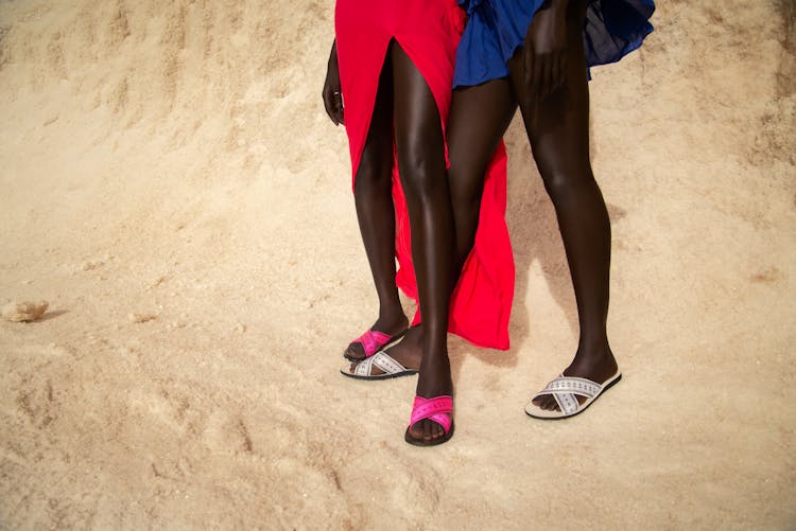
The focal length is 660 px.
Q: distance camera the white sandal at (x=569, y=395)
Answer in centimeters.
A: 130.8 centimeters.
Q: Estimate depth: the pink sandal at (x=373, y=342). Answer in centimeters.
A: 157.2 centimeters.
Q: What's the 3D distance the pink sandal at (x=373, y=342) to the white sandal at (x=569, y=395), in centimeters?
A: 48.2 centimeters.
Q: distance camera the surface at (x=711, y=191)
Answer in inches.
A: 70.4 inches.
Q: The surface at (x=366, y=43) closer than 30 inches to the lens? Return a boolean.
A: False
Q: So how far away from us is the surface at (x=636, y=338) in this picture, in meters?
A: 1.597 meters.
